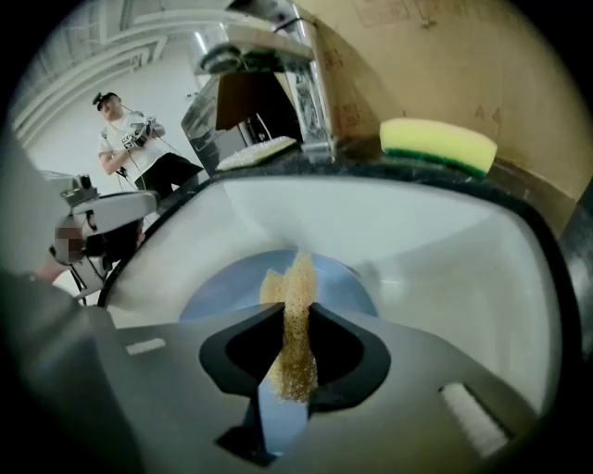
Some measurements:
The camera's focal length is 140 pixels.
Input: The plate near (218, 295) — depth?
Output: 19.7 centimeters from the camera.
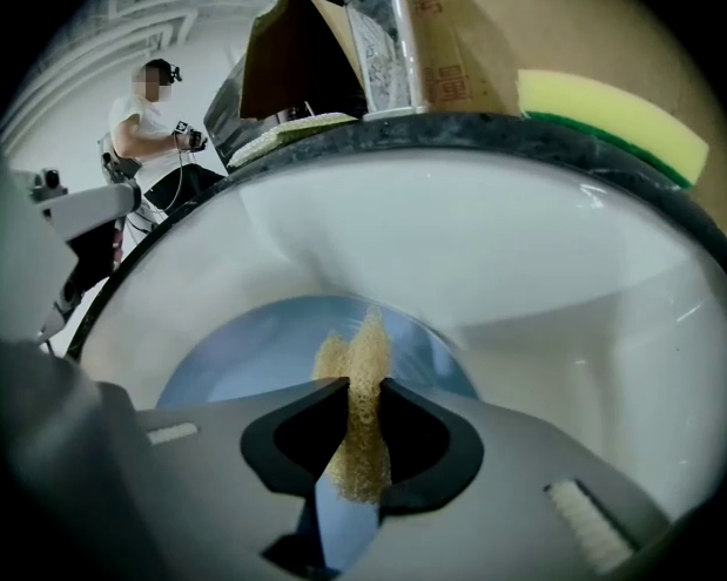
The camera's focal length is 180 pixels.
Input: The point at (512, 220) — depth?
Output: 6.1 centimeters from the camera.
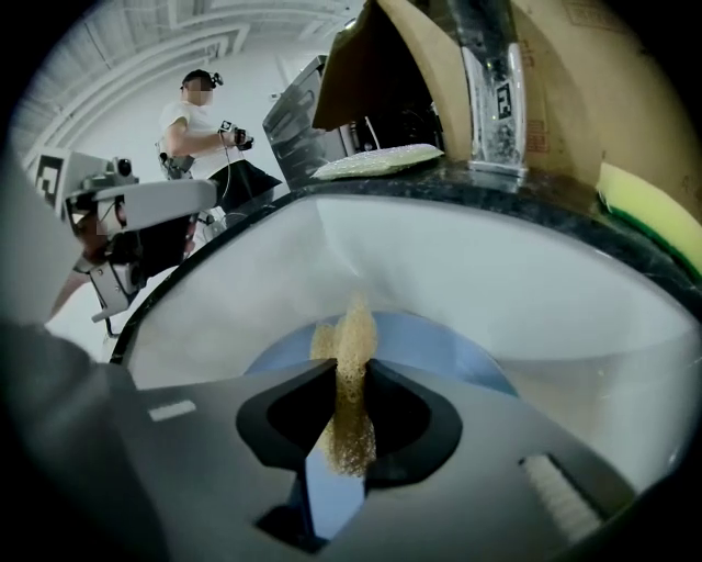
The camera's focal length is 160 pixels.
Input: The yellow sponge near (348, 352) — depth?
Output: 9.9 centimeters from the camera.
